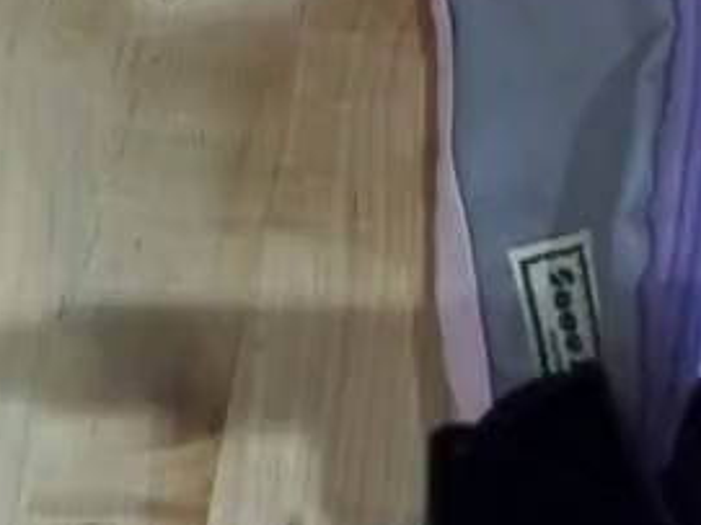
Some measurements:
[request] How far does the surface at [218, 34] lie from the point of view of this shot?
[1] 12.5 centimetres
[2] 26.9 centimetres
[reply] [2] 26.9 centimetres
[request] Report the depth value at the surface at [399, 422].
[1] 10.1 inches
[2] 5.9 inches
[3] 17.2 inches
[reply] [1] 10.1 inches
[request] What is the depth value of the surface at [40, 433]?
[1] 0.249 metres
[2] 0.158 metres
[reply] [1] 0.249 metres
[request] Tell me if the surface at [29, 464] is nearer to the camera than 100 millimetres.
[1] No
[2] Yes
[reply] [1] No
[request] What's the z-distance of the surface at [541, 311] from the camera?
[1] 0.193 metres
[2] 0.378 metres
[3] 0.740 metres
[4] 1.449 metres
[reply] [1] 0.193 metres
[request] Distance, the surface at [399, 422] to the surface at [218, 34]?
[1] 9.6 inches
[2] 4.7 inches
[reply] [2] 4.7 inches
